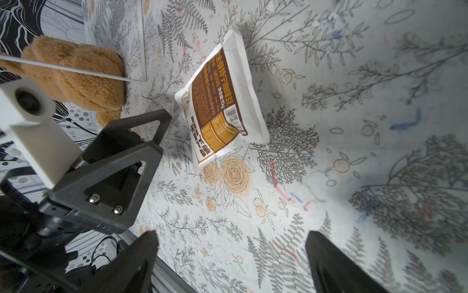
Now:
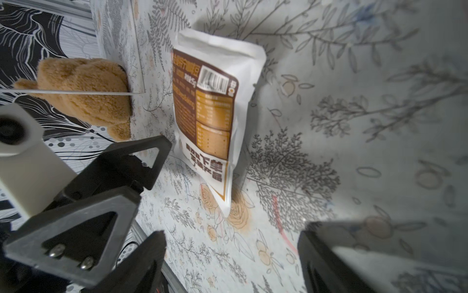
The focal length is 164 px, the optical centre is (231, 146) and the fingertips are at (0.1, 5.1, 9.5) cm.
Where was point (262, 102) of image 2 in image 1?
[267, 88]
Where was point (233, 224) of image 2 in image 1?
[234, 190]
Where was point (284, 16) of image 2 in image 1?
[287, 30]
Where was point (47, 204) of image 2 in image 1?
[65, 171]
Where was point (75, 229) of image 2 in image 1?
[104, 183]
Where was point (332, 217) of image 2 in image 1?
[313, 165]
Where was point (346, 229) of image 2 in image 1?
[322, 172]
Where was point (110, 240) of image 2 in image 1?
[137, 188]
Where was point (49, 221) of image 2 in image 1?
[90, 170]
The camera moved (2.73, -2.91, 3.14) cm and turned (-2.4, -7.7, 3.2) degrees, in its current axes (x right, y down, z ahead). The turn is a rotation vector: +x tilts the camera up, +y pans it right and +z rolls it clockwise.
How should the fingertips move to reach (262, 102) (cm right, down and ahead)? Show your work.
Match in image 1: (267, 88)
Lens distortion: small, but non-square pixels can throw off triangulation
Estimated depth ≈ 10.4 cm
Right of the camera ≈ 2.0 cm
Down from the camera ≈ -2.6 cm
Offset = (right, down, depth) - fingertips = (2.0, -2.6, 10.4) - (0.1, 5.1, 9.5) = (1.9, -7.7, 0.9) cm
Between the fingers? no
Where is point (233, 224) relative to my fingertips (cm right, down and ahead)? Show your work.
Match in image 1: (234, 190)
Lens distortion: small
Without the rotation = (234, 190) rotated by (2.4, 7.7, -3.2) degrees = (258, 182)
Parallax in y = 182 - 224 = -42 px
Pixels from centre = 182 - 146 = 36 px
Depth = (focal length * move down - pixels from centre * move ahead) / parallax = (164 * (-2.91) - 36 * 3.14) / (-42) = (-477.24 - 113.04) / (-42) = -590.28 / (-42) = 14.1 cm
Right of the camera ≈ 0.2 cm
Down from the camera ≈ 6.2 cm
Offset = (right, down, depth) - fingertips = (0.2, 6.2, 14.1) - (0.1, 5.1, 9.5) = (0.1, 1.1, 4.6) cm
Between the fingers? no
